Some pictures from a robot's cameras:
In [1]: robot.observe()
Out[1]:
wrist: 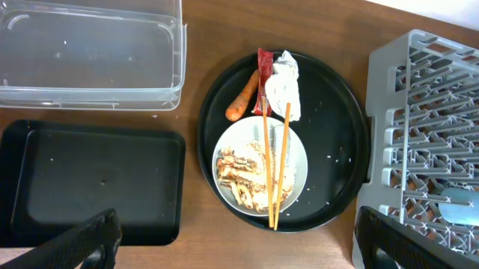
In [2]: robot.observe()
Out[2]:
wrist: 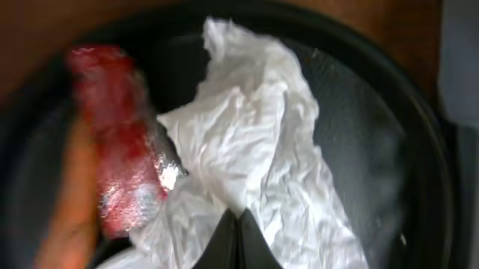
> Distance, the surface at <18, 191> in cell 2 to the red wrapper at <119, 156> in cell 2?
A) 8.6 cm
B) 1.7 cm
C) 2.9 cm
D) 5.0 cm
A
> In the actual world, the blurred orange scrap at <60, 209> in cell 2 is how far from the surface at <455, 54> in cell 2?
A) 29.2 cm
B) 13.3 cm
A
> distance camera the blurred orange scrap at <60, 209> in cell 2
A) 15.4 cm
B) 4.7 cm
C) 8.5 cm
A
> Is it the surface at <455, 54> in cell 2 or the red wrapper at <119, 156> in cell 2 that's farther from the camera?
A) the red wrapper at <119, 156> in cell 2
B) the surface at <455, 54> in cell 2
B
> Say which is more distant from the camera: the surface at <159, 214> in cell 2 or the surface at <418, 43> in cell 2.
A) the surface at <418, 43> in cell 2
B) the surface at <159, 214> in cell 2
A
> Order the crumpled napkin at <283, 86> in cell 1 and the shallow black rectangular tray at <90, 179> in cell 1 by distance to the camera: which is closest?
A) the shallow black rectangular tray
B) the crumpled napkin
A
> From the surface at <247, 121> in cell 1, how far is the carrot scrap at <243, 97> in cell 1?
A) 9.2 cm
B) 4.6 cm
B
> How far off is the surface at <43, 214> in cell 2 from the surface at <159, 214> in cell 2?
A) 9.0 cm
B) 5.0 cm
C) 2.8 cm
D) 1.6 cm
A
